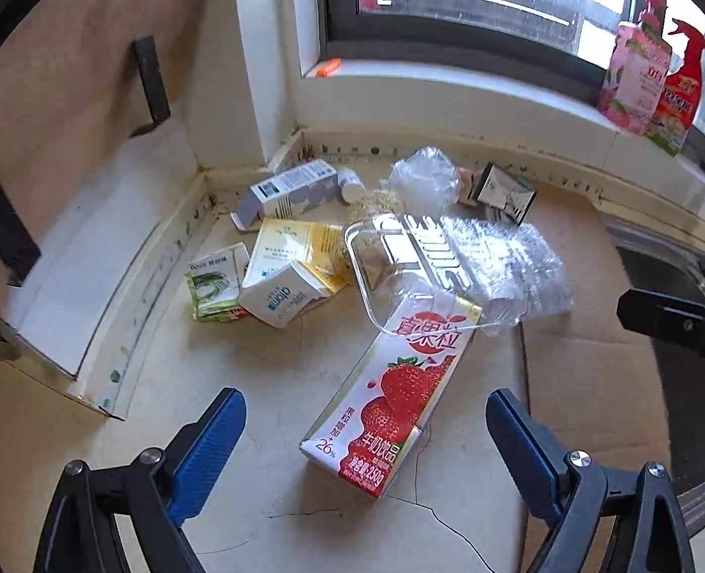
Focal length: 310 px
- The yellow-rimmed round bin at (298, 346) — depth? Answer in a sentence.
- I'd need a view that shows the yellow-rimmed round bin, and this one doesn't.
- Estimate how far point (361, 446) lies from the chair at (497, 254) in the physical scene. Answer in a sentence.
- There isn't a chair in this view.
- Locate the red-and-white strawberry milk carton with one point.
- (394, 399)
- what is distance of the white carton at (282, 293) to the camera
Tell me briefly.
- About 20.8 cm.
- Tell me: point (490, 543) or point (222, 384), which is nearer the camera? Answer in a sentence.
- That would be point (490, 543).
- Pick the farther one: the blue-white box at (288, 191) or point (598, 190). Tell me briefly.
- Point (598, 190), by depth.
